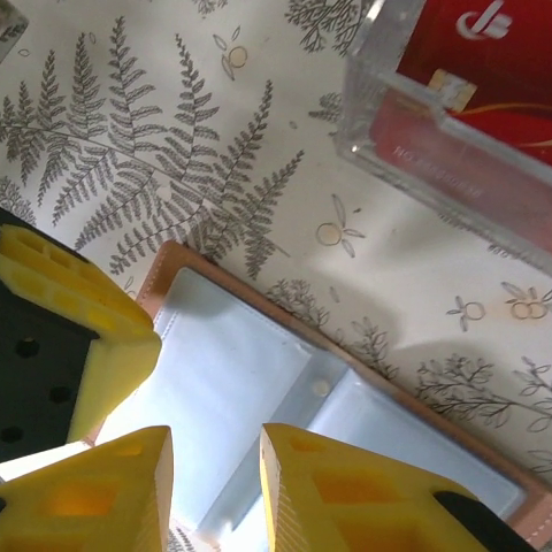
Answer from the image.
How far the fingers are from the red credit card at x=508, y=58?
Distance from the claw tips to the red credit card at x=508, y=58 is estimated at 11 centimeters.
